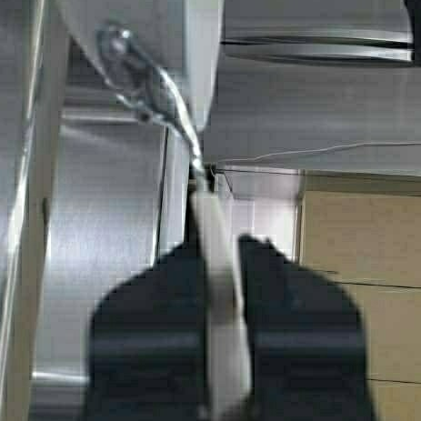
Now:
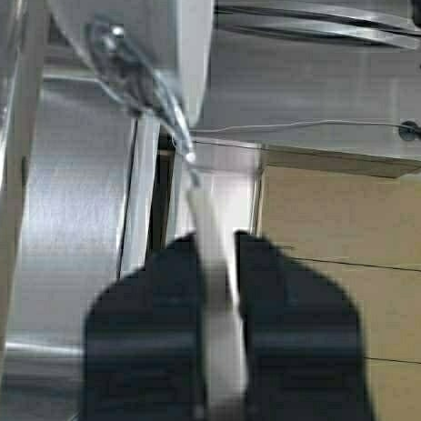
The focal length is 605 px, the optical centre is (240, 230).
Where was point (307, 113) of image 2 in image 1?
[345, 137]
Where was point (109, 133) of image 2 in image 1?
[140, 168]
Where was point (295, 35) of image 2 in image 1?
[329, 60]
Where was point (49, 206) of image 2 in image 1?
[85, 242]
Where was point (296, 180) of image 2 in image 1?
[338, 204]
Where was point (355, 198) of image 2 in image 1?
[398, 220]
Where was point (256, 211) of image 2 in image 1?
[298, 237]
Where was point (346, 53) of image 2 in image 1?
[382, 75]
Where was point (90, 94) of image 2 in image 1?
[119, 130]
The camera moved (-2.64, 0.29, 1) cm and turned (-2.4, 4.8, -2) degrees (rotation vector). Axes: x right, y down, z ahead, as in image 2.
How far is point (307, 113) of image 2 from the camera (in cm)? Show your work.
Match in image 1: (345, 137)
Lens distortion: small
With the camera's turn undone = (345, 137) rotated by (2.4, -4.8, 2) degrees = (298, 115)
Shift in x = 298 − 307 = -9 px, too small to triangulate
Depth ≈ 162.5 cm
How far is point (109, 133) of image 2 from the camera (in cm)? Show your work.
Match in image 1: (140, 168)
Lens distortion: small
With the camera's turn undone = (140, 168) rotated by (2.4, -4.8, 2) degrees = (89, 136)
Shift in x = 89 − 109 = -20 px
Pixels from centre = 89 − 240 = -151 px
Depth = (focal length × move right − pixels from centre × move ahead) / shift = (605 × (-2.64) − (-151) × 1) / (-20) = (-1597.2 − (-151)) / (-20) = -1446.2 / (-20) = 72.3 cm
